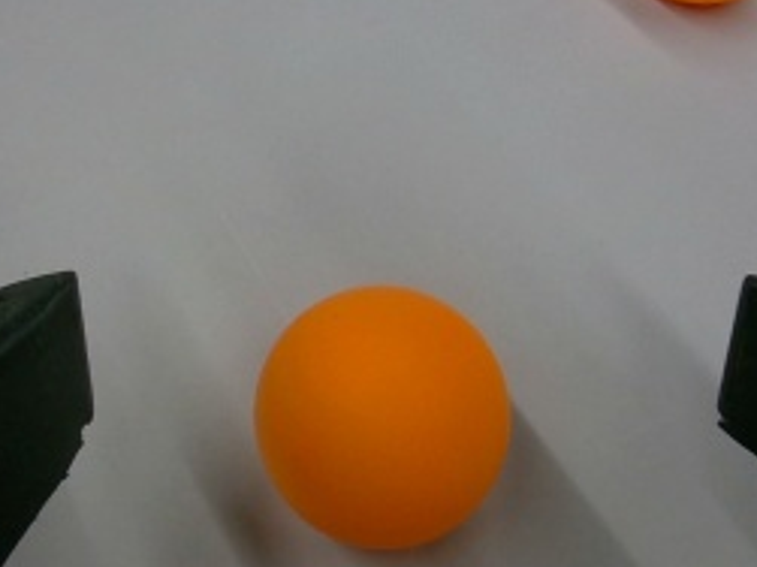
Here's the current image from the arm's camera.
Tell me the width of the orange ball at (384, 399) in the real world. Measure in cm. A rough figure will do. 4
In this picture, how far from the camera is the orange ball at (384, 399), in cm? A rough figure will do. 9
